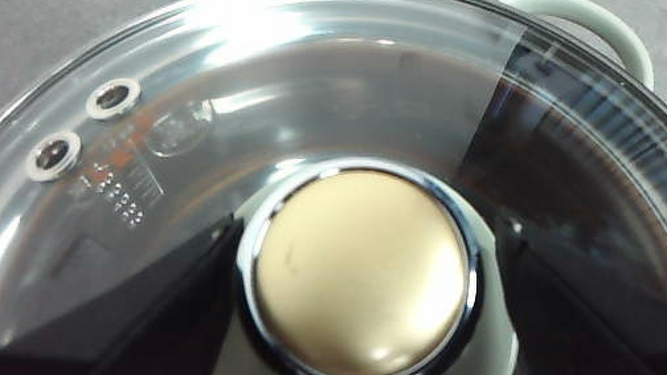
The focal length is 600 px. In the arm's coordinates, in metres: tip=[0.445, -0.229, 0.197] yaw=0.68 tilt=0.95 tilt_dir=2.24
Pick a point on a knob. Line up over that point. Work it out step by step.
Knob: pixel (367, 276)
Where the gripper would land: (367, 232)
Gap right in the picture ≈ -0.001 m
Gap up in the picture ≈ -0.014 m
Picture right, in the arm's axes = (cos(yaw), sin(yaw)) = (cos(0.68), sin(0.68)) = (0.778, 0.629)
Picture up, in the arm's axes = (-sin(yaw), cos(yaw)) = (-0.629, 0.778)
Move = gap right × picture right + gap up × picture up = -0.001 × (0.778, 0.629) + (-0.014) × (-0.629, 0.778) = (0.008, -0.012) m
New position = tip + move = (0.445, -0.229) + (0.008, -0.012) = (0.453, -0.241) m
Length of the move = √(0.008² + (-0.012)²) = 0.014 m
Lined up already (within 0.02 m)? 0.014 < 0.02, so yes
